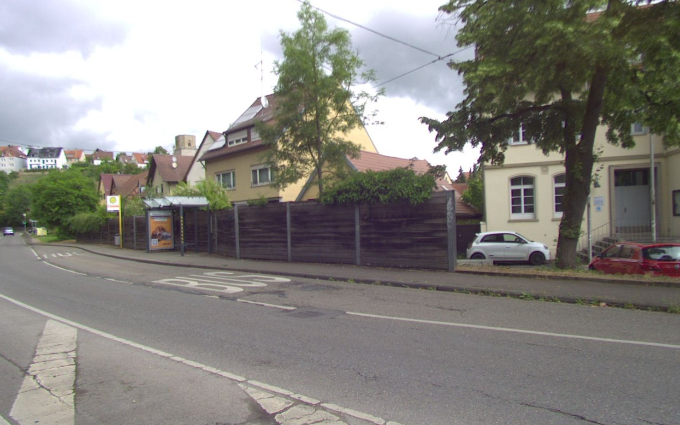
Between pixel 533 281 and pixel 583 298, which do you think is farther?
pixel 533 281

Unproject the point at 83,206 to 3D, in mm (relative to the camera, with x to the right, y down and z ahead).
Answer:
(-26099, -606, 45039)

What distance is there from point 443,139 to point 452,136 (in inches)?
12.9

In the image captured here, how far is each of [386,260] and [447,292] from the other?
11.9 feet

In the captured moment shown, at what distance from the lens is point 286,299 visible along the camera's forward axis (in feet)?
31.3

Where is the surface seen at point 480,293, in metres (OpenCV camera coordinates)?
(2.79, 1.59, 9.39)

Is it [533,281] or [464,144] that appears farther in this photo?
[464,144]

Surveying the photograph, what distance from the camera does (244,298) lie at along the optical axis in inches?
388

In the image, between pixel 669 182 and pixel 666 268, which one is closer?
pixel 666 268

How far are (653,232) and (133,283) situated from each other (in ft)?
73.8

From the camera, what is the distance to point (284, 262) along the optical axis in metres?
16.0

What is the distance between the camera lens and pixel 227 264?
16034 millimetres

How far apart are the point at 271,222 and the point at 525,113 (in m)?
8.80

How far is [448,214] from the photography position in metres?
12.1

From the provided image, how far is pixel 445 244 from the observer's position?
12.2 metres

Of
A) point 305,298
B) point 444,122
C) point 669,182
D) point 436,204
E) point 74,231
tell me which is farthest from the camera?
point 74,231

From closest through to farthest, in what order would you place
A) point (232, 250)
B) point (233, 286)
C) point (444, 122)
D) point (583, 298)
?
1. point (583, 298)
2. point (233, 286)
3. point (444, 122)
4. point (232, 250)

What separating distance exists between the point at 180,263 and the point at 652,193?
21.8 meters

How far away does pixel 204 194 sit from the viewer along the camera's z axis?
22.8 m

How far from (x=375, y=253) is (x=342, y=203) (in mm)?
1849

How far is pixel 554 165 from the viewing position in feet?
76.6

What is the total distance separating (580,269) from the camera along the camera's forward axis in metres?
11.5

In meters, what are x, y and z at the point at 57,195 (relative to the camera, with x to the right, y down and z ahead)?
(-27.56, -1.62, 42.99)
